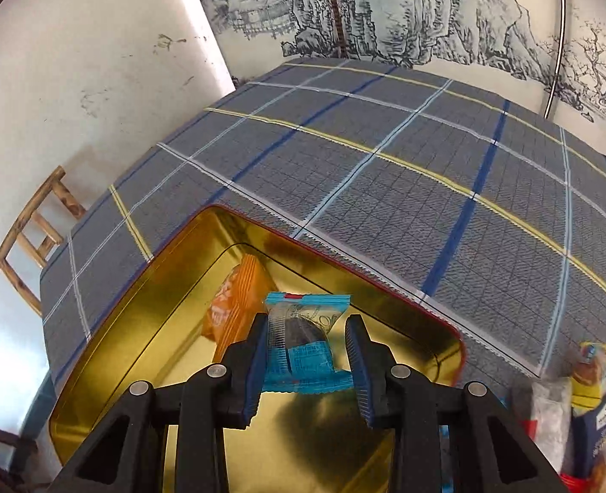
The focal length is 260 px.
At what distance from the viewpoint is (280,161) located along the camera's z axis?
0.261 meters

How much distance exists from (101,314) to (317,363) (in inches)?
8.75

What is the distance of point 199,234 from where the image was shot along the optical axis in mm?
172

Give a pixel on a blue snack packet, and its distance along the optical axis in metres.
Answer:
[305, 339], 0.125 metres

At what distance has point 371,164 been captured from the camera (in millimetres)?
231

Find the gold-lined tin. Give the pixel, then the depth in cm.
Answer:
[142,300], 15.3 cm

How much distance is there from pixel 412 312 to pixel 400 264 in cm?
6.5

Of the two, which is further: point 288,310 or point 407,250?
point 407,250

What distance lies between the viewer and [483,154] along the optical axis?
0.215 meters

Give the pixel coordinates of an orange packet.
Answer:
[237,305]

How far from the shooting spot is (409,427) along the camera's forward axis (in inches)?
2.01

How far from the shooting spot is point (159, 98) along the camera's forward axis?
725mm

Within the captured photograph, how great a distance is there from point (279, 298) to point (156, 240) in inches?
6.99

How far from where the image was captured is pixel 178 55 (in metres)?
0.679

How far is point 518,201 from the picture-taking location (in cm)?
17.5

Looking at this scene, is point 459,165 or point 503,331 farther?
point 459,165

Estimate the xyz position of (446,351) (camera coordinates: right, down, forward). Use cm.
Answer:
(6.8, 4.9, 10.4)

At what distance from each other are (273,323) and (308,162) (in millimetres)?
175

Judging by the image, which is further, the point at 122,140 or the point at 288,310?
the point at 122,140

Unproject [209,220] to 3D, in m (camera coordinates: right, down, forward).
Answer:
(-0.064, -0.018, 0.172)
